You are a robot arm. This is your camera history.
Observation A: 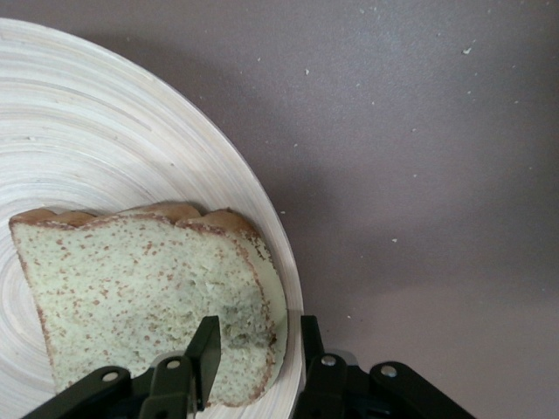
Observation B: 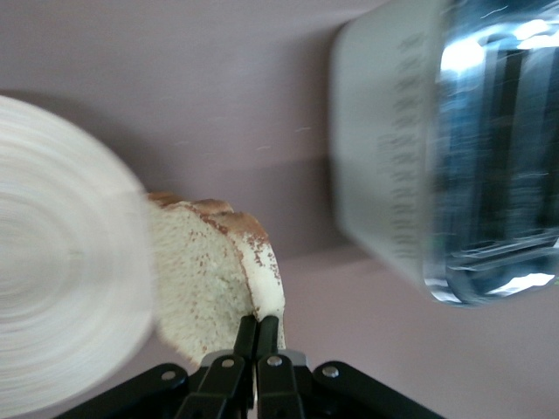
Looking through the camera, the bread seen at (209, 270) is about 170 mm away.
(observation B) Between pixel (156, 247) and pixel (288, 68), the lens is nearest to pixel (156, 247).
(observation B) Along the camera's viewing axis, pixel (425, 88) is 214 mm out.
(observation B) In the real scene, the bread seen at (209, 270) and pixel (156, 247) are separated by 54 mm, point to point.
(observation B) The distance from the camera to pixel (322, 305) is 446 mm.
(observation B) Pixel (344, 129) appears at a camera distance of 330 mm.
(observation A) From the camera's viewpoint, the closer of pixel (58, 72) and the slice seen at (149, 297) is pixel (58, 72).
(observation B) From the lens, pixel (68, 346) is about 340 mm away.
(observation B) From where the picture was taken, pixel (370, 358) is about 500 mm away.
